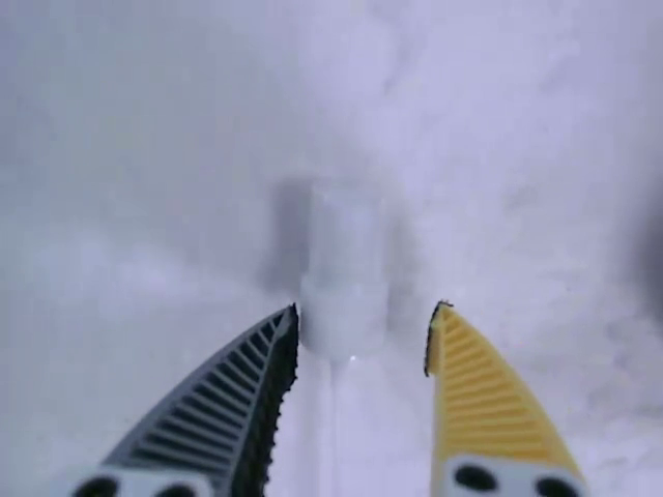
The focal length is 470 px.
- how far away is point column 267, row 180 from the camera in this shot
(in cm)
- 11.3 cm
- What's nearer the camera in this picture, point column 515, row 141 or point column 78, row 395?
- point column 515, row 141
- Tell me the distance from the viewpoint to point column 346, row 76. (in cm)
- 10.4 cm
- Between point column 267, row 180 and point column 180, row 350, how far is it? (in cm)
- 5.5 cm
- How far does point column 180, row 350 lie from the point of view of this shot? (in cm)
- 13.0 cm
- What's the distance from my viewpoint to point column 601, row 85? (in cm)
- 10.8 cm
- Say the depth of point column 357, row 123. (in cm)
- 10.9 cm
